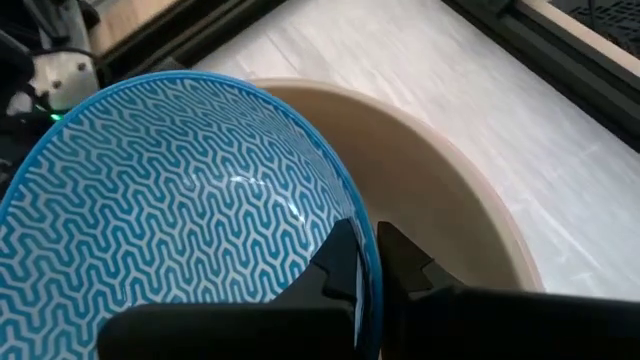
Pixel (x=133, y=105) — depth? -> 119 millimeters
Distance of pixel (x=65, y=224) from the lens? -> 121 millimeters
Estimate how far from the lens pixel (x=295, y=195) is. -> 127 millimeters
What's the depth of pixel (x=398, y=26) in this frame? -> 254 millimeters
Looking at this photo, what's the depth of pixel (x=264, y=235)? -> 130 millimeters
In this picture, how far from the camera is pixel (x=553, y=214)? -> 174 millimeters
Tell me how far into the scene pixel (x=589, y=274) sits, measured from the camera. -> 159 millimeters
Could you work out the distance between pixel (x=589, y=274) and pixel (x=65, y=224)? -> 235 millimeters
